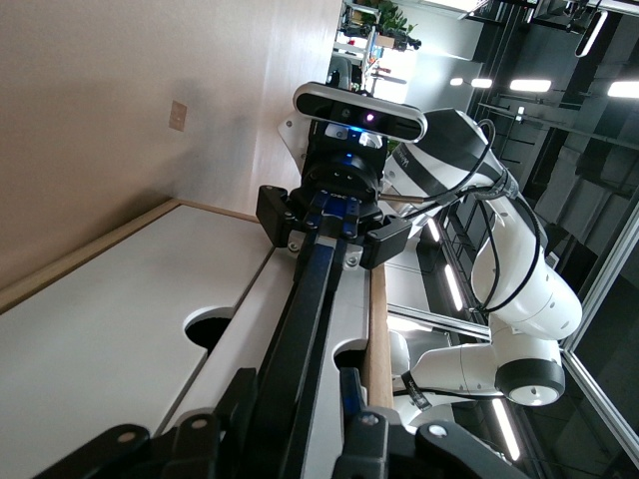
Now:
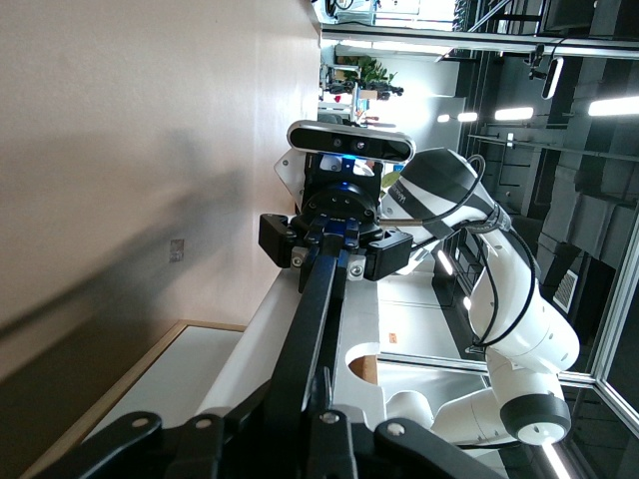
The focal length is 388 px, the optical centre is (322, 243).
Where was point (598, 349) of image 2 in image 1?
hidden
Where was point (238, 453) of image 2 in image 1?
on the gripper
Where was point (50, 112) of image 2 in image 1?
out of view
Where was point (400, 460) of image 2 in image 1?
on the gripper
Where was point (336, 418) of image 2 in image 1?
on the gripper
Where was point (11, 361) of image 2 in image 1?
out of view
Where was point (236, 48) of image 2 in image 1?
out of view
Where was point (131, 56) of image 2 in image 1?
out of view
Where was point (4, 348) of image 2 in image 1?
out of view
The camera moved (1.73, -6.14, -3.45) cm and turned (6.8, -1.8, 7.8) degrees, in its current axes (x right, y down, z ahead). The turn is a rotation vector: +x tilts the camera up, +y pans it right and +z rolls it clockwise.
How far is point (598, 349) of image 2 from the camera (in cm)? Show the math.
Same point in image 1: hidden, so can't triangulate
Estimated depth ≈ 147.1 cm
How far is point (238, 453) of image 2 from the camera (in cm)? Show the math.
Same point in image 1: it moves with the camera, so can't triangulate
Estimated depth ≈ 9.4 cm
